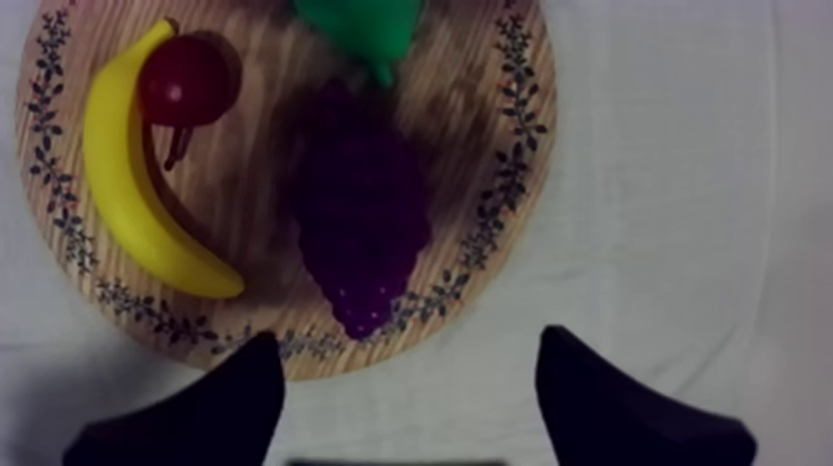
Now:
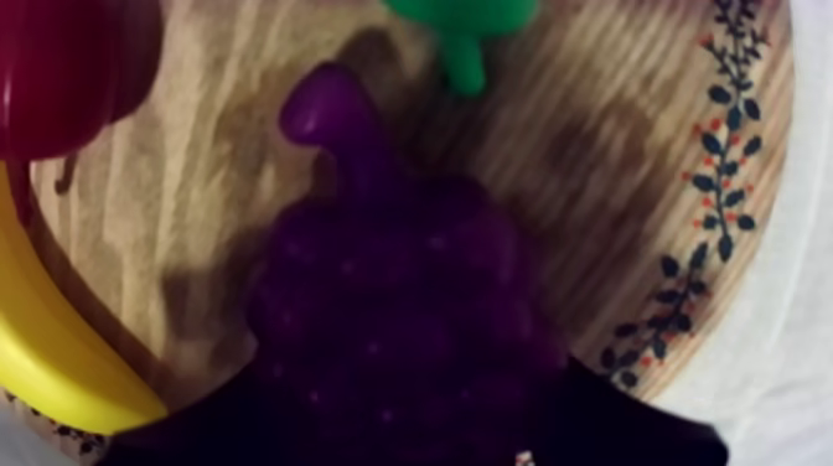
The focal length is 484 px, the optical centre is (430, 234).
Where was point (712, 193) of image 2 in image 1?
[515, 116]
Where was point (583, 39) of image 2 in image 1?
[435, 56]
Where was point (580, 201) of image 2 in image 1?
[447, 130]
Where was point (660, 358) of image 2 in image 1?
[512, 210]
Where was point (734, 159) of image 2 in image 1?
[524, 97]
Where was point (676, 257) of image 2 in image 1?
[504, 151]
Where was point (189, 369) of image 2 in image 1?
[253, 259]
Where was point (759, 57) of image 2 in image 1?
[527, 46]
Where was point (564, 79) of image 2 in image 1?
[429, 75]
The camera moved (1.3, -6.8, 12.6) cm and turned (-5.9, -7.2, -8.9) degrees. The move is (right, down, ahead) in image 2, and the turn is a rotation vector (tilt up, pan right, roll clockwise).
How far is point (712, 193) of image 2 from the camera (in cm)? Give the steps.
Same point in image 1: (515, 116)
Lens distortion: too large to triangulate
Estimated depth ~ 11.5 cm
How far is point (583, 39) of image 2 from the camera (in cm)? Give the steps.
Same point in image 1: (435, 56)
Lens distortion: too large to triangulate
Estimated depth ~ 10.3 cm
